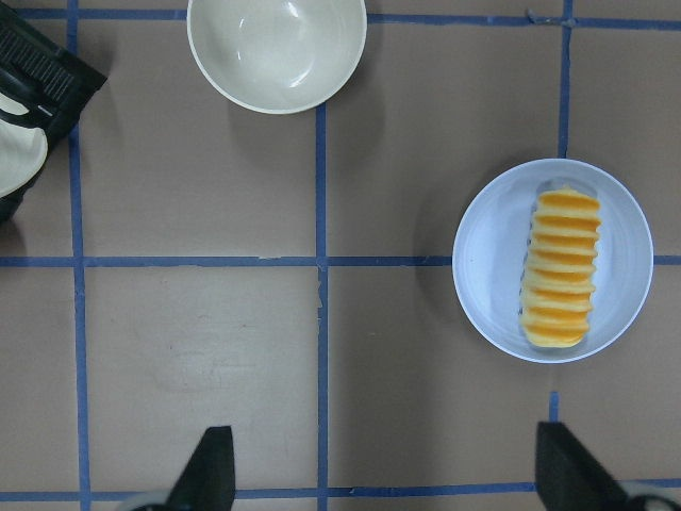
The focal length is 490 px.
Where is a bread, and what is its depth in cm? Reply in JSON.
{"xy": [557, 290], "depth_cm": 46.1}
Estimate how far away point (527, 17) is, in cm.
49.1
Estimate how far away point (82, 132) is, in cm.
47.9
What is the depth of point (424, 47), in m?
0.488
